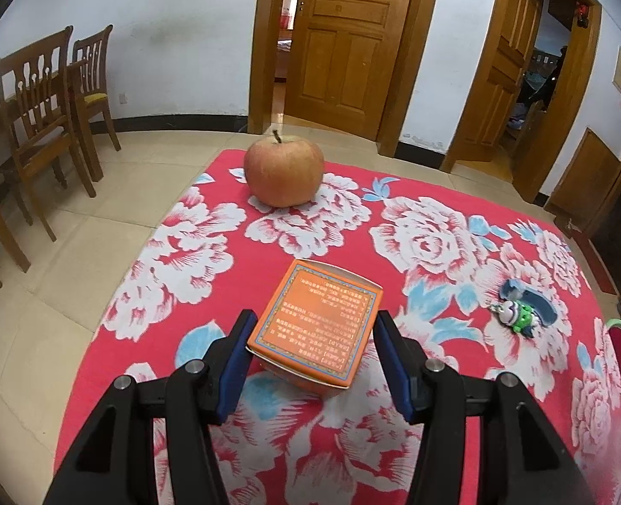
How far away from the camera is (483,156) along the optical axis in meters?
1.90

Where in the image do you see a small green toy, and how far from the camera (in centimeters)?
(518, 313), 15.9 centimeters

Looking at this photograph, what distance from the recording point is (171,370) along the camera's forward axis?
0.413 ft

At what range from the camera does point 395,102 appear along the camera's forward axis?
4.401 ft

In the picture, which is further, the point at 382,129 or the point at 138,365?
the point at 382,129

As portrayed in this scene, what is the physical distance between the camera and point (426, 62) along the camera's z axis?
110.0 cm

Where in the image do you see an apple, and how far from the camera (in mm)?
(284, 170), 198 mm

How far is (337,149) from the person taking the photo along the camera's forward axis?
1.57 m

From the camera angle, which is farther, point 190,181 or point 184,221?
point 190,181

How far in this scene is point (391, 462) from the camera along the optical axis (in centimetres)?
10.3

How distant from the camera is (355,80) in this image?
1.50 m

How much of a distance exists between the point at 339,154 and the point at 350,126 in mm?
408

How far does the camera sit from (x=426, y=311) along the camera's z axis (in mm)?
175

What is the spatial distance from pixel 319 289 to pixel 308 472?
97mm

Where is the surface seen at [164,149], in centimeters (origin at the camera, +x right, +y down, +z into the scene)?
(-94.0, -65.3, 140.1)

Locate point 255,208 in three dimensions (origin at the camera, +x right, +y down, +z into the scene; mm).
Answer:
(-50, -40, 232)

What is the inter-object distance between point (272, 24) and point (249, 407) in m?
1.73

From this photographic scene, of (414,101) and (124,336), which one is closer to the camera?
(124,336)

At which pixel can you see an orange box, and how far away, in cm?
(317, 321), 10.2 cm

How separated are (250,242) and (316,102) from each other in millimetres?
1898
